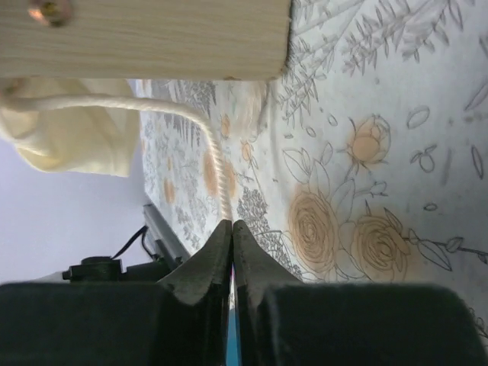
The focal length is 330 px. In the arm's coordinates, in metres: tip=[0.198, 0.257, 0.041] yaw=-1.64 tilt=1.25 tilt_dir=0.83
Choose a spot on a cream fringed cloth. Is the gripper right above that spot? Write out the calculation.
Cream fringed cloth: at (79, 139)
Spot straight below the gripper: (303, 216)
Error right in the picture: about -0.055 m
Error up in the picture: about 0.038 m
Picture right, in the arm's axes = (cos(yaw), sin(yaw)) = (cos(-1.64), sin(-1.64)) = (-0.069, -0.998)
Picture up, in the arm's axes = (-sin(yaw), cos(yaw)) = (0.998, -0.069)
Move = error right * picture right + error up * picture up = -0.055 * (-0.069, -0.998) + 0.038 * (0.998, -0.069) = (0.042, 0.052) m
Goal = tip + move = (0.198, 0.257) + (0.042, 0.052) = (0.240, 0.309) m
Distance to move = sqrt(0.042^2 + 0.052^2) = 0.067 m
Lined up (within 0.02 m)? 0.067 >= 0.02, so no
